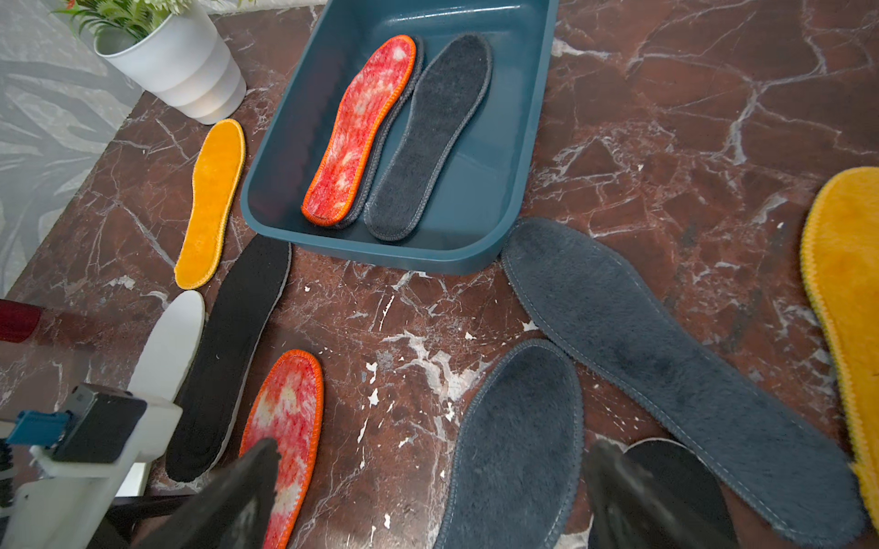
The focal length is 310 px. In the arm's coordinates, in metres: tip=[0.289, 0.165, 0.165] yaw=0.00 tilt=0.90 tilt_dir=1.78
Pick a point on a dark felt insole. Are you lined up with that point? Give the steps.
Dark felt insole: at (519, 441)
Spot straight below the gripper: (481, 433)
Offset right in the image ≈ 0.026 m
Offset up in the image ≈ -0.004 m
Image right, in the arm's axes = (cos(yaw), sin(yaw)) = (cos(0.00), sin(0.00)) = (1.000, 0.000)
Image up, in the arm's axes = (-sin(yaw), cos(yaw)) = (0.000, 1.000)
Move = offset right × image right + offset up × image up = 0.026 × (1.000, 0.000) + (-0.004) × (0.000, 1.000) = (0.026, -0.004) m
Goal = tip + move = (0.289, 0.165) + (0.026, -0.004) = (0.315, 0.161) m
Distance to move = √(0.026² + (-0.004)²) = 0.026 m
Lined up (within 0.02 m)? 0.026 ≥ 0.02, so no
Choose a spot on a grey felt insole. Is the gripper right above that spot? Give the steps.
Grey felt insole: at (427, 137)
Spot straight below the gripper: (481, 433)
Offset right in the image ≈ -0.040 m
Offset up in the image ≈ 0.261 m
Image right, in the arm's axes = (cos(yaw), sin(yaw)) = (cos(0.00), sin(0.00)) = (1.000, 0.000)
Image up, in the arm's axes = (-sin(yaw), cos(yaw)) = (0.000, 1.000)
Move = offset right × image right + offset up × image up = -0.040 × (1.000, 0.000) + 0.261 × (0.000, 1.000) = (-0.040, 0.261) m
Goal = tip + move = (0.289, 0.165) + (-0.040, 0.261) = (0.249, 0.426) m
Distance to move = √((-0.040)² + 0.261²) = 0.264 m
Lined up (within 0.02 m)? 0.264 ≥ 0.02, so no
